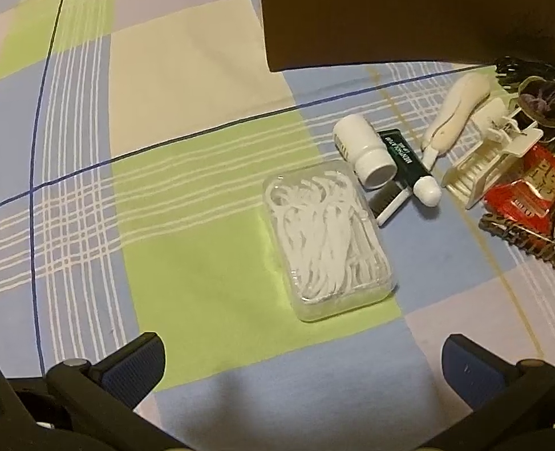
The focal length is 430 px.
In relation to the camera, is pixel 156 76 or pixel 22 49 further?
pixel 22 49

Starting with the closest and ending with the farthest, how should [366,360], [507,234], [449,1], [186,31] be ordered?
[366,360]
[507,234]
[449,1]
[186,31]

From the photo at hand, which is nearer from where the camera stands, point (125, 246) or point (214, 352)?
point (214, 352)

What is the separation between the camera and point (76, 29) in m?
0.388

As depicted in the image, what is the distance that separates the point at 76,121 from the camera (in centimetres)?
32.1

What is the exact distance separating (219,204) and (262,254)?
4.7 cm

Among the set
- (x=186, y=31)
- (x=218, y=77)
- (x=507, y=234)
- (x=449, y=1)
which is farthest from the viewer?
(x=186, y=31)

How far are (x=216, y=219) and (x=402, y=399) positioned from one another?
0.513 ft

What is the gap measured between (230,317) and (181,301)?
3.1 cm

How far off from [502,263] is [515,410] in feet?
0.649

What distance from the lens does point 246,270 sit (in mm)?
252

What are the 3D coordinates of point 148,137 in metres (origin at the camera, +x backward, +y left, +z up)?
(-0.307, 0.098, 0.067)

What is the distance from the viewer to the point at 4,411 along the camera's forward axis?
6.7cm

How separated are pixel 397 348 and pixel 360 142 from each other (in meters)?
0.129

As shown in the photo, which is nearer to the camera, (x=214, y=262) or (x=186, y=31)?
(x=214, y=262)

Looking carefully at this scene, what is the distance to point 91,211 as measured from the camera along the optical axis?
27.9 cm

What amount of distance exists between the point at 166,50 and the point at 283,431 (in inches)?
12.73

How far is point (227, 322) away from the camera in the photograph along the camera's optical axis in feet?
0.778

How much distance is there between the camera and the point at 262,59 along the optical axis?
34.1 centimetres

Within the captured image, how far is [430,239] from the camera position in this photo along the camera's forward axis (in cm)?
25.3

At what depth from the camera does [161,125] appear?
31.2 cm

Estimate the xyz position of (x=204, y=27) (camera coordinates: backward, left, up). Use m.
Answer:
(-0.368, 0.071, 0.187)

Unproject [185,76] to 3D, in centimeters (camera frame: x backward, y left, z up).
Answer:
(-33.6, 7.8, 12.4)
